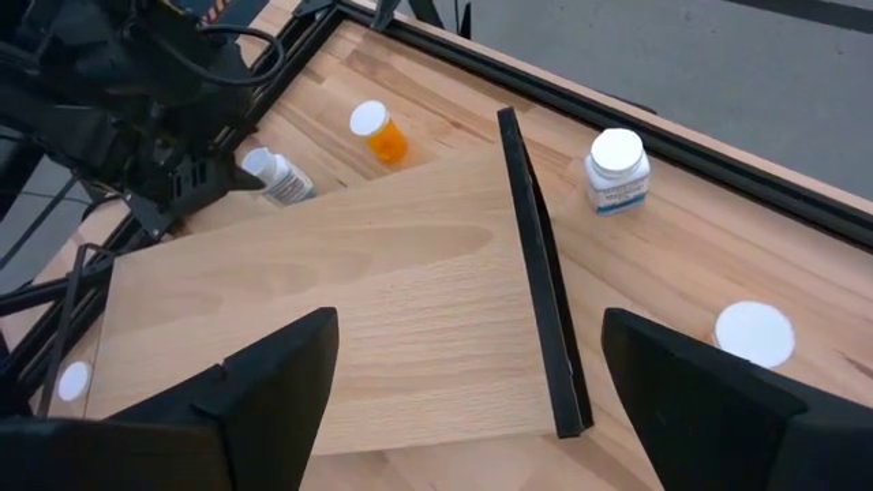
**Question:** Is the white-capped bottle at (755, 332) sitting left or right of the fingertips?
**Answer:** right

**Question:** From the fingertips, how far forward (along the gripper axis) is the white bottle at (617, 167)?
**Answer:** ~10.1 inches

**Question:** Would a move to the left bring the gripper in line with the white bottle at (617, 167)? Write 1 for yes and 0 for no.
**Answer:** 0

**Question:** What's the range from the camera to the white-capped bottle at (755, 332)?
**Answer:** ~11.6 inches

**Question:** How far is the white-capped bottle at (755, 332) from the tool's pointing line, up or down, in the wrist camera image?
**Answer:** 4.0 inches down

